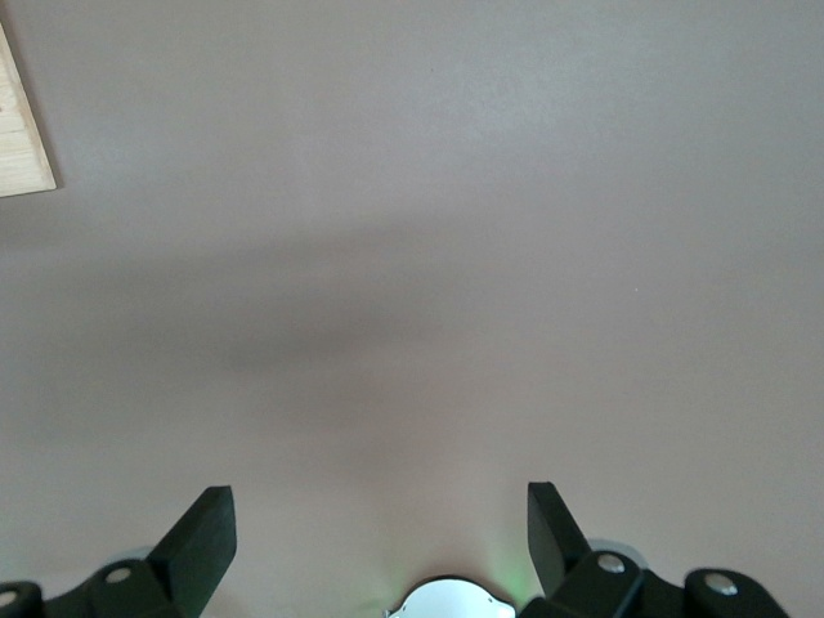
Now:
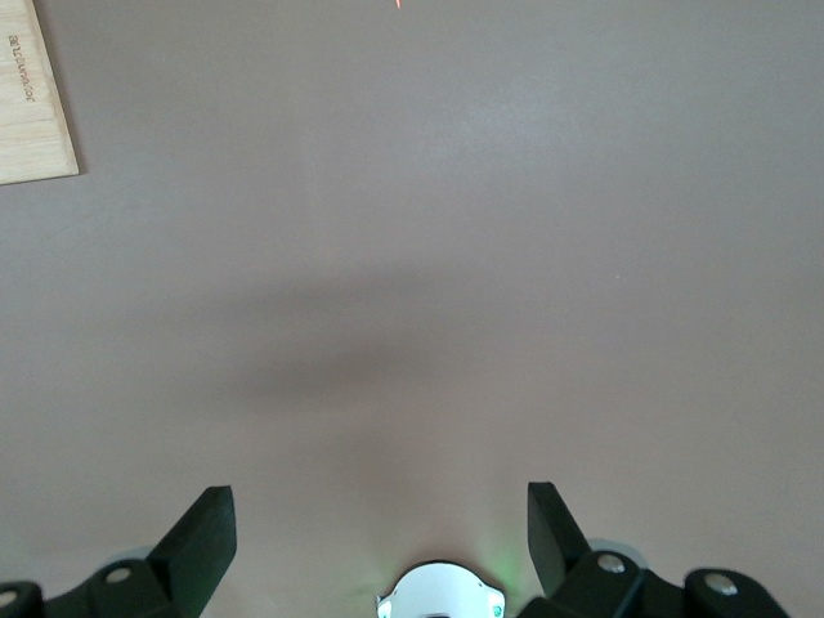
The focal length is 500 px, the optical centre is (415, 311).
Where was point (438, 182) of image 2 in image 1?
[441, 191]
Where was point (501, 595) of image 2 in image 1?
[511, 609]
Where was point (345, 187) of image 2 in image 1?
[342, 198]
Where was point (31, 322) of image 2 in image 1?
[16, 343]
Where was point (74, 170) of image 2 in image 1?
[50, 185]
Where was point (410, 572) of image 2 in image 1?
[418, 588]
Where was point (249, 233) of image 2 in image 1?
[240, 248]
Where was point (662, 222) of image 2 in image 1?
[680, 229]
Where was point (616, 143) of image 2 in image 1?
[631, 146]
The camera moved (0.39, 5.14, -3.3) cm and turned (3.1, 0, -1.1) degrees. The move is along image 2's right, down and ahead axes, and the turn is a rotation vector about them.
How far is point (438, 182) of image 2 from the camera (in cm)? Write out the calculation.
Same point in image 1: (441, 191)
Lens distortion: small
With the camera's turn undone = (441, 191) rotated by (-3.1, 0, 1.1) degrees = (443, 220)
Disparity in y = 220 - 182 = 38 px
Pixels from centre = 220 - 311 = -91 px
Depth = (focal length * move down - pixels from centre * move ahead) / disparity = (500 * 5.14 - (-91) * (-3.3)) / 38 = (2570 - 300.3) / 38 = 2269.7 / 38 = 59.7 cm
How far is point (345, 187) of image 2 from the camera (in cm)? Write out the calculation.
Same point in image 1: (342, 198)
Lens distortion: small
With the camera's turn undone = (342, 198) rotated by (-3.1, 0, 1.1) degrees = (345, 225)
Disparity in y = 225 - 187 = 38 px
Pixels from centre = 225 - 311 = -86 px
Depth = (focal length * move down - pixels from centre * move ahead) / disparity = (500 * 5.14 - (-86) * (-3.3)) / 38 = (2570 - 283.8) / 38 = 2286.2 / 38 = 60.2 cm
